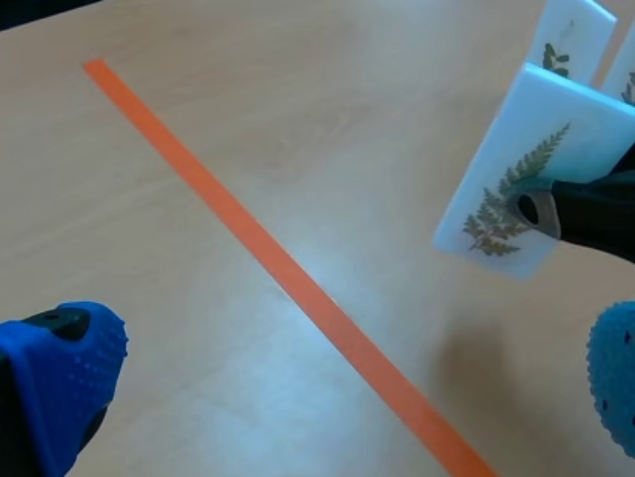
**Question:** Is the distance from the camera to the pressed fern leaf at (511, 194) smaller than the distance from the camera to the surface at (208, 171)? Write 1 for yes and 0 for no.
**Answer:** 1

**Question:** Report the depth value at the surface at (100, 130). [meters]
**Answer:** 0.461 m

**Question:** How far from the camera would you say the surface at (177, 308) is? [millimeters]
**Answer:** 361 mm

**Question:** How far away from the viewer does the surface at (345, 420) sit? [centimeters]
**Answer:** 31.9 cm

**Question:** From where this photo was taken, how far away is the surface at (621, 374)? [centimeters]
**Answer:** 9.9 cm

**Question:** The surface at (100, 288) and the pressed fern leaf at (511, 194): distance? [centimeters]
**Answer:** 24.4 cm

